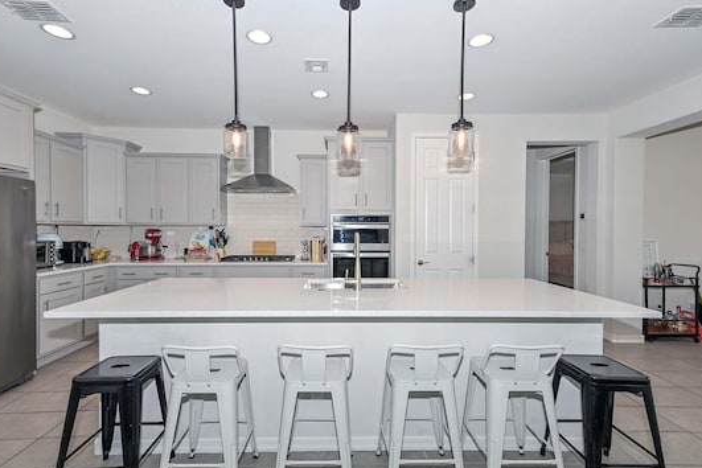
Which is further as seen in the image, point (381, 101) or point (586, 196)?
point (586, 196)

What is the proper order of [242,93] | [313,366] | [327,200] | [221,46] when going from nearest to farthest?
[313,366] → [221,46] → [242,93] → [327,200]

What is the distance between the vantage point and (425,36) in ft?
8.27

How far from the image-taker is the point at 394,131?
4.49 meters

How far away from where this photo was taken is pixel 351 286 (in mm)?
2680

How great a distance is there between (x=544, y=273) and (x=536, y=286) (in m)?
3.25

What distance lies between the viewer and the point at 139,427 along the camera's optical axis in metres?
1.76

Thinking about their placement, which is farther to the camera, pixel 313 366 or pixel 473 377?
pixel 473 377

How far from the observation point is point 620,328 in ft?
14.7

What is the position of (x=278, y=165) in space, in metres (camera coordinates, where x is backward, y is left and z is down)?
(-5.12, 0.98, -0.92)

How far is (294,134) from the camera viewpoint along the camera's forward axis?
5.10 metres

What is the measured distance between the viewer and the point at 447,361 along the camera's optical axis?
86.7 inches

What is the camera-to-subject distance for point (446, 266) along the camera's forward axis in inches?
172

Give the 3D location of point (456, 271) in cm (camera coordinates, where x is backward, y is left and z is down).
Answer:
(-438, -119, 42)

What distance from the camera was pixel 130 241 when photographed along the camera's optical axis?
496cm

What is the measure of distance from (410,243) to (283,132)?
7.48ft

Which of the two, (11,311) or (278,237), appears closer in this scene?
(11,311)

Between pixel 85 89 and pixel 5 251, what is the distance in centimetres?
161

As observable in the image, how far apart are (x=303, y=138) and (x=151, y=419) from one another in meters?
3.79

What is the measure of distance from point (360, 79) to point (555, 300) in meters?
2.29

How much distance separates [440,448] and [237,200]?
3.89m

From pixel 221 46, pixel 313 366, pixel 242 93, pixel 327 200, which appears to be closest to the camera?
pixel 313 366

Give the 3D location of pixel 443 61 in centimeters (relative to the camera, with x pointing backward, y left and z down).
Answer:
(-291, -70, -131)
